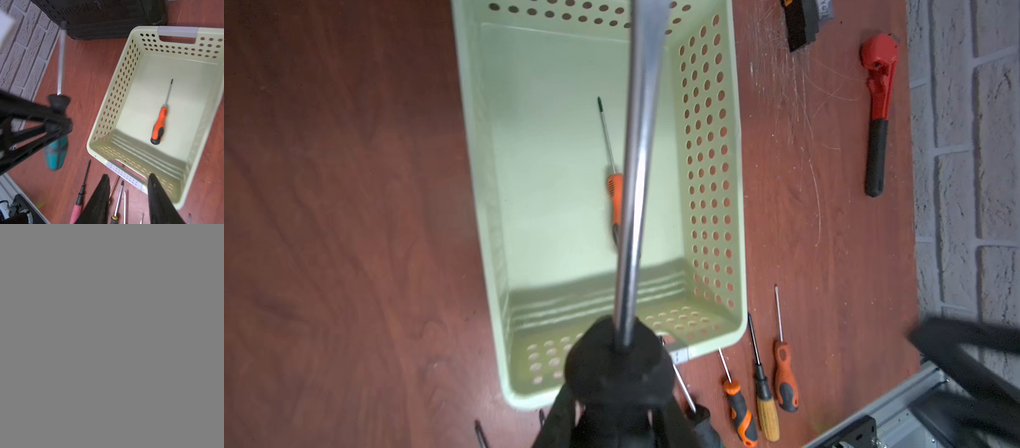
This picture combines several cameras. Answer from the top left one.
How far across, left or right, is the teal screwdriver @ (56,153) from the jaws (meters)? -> 0.098 m to the left
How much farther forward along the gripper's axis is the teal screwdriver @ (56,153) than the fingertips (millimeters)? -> roughly 60 mm
